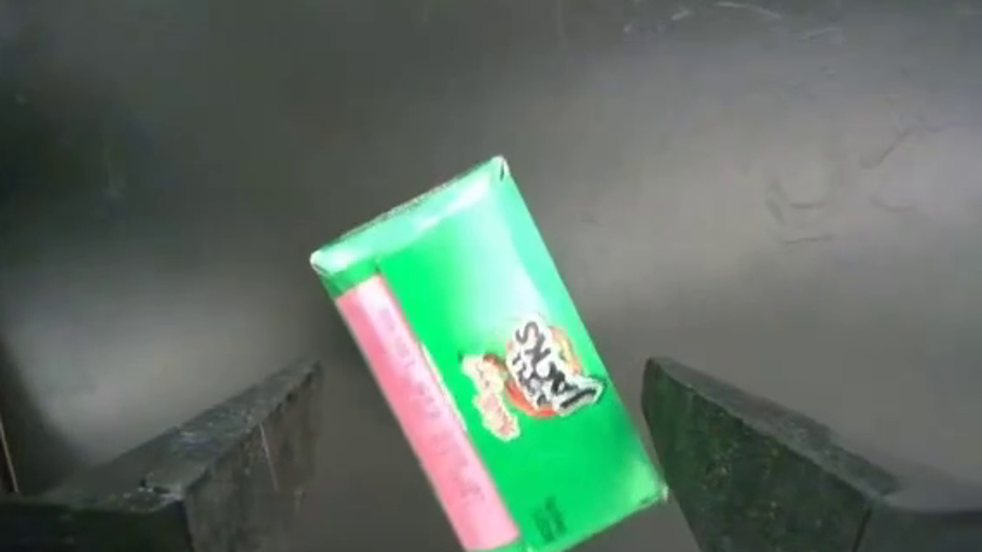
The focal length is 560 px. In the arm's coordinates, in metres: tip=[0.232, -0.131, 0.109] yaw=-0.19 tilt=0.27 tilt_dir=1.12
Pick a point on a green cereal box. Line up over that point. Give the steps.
Green cereal box: at (485, 375)
Where the gripper would land: (486, 380)
Gap right in the picture ≈ -0.001 m
Gap up in the picture ≈ 0.002 m
Picture right, in the arm's axes = (cos(yaw), sin(yaw)) = (cos(-0.19), sin(-0.19)) = (0.982, -0.189)
Picture up, in the arm's axes = (-sin(yaw), cos(yaw)) = (0.189, 0.982)
Move = gap right × picture right + gap up × picture up = -0.001 × (0.982, -0.189) + 0.002 × (0.189, 0.982) = (-0.001, 0.002) m
Target = tip + move = (0.232, -0.131) + (-0.001, 0.002) = (0.231, -0.129) m
Length of the move = √((-0.001)² + 0.002²) = 0.002 m
Lined up to begin with (within 0.02 m)? 0.002 < 0.02, so yes
